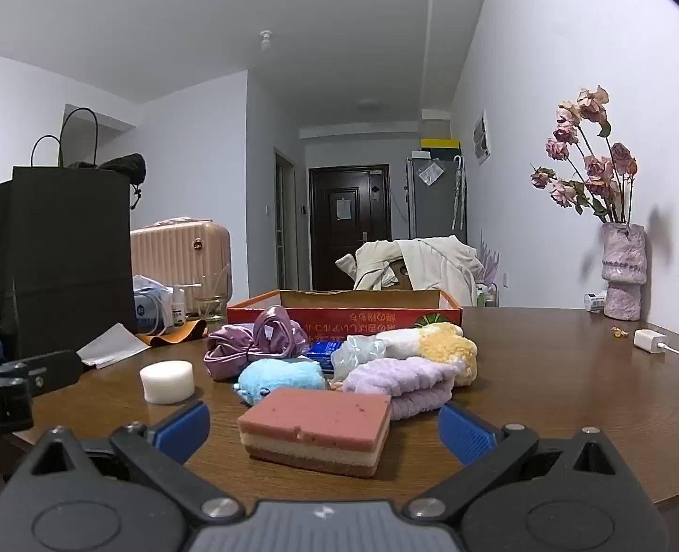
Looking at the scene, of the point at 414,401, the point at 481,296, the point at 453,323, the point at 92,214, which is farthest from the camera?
the point at 481,296

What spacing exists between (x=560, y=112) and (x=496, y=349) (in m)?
0.663

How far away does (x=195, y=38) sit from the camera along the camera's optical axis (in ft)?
7.215

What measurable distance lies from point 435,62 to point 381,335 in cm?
307.6

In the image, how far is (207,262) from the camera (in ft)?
2.649

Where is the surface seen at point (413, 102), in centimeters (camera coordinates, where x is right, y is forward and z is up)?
(90.1, 383.0, 211.4)

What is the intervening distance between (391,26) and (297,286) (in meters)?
3.347

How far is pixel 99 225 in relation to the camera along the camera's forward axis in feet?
1.640

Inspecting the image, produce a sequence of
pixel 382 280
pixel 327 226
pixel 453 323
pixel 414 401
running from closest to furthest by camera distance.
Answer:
pixel 414 401 → pixel 453 323 → pixel 382 280 → pixel 327 226

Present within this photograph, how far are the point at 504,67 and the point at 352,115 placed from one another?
2985 millimetres

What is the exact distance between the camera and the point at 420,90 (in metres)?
3.454

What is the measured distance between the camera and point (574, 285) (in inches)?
43.20

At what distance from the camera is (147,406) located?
305mm

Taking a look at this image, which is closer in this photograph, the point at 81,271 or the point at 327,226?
the point at 81,271

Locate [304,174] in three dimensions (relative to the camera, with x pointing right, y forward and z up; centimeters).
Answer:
(-48.8, 493.4, 147.8)

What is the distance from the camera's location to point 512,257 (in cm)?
186.2

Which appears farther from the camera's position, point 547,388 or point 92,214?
point 92,214

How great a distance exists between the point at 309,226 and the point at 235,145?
2262 millimetres

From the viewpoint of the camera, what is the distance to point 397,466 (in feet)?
0.704

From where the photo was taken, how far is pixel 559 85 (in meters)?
1.010

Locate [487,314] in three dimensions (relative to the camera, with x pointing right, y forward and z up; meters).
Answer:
(0.344, 0.765, -0.081)

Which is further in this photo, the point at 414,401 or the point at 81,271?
the point at 81,271

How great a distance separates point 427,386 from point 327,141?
515.2 centimetres
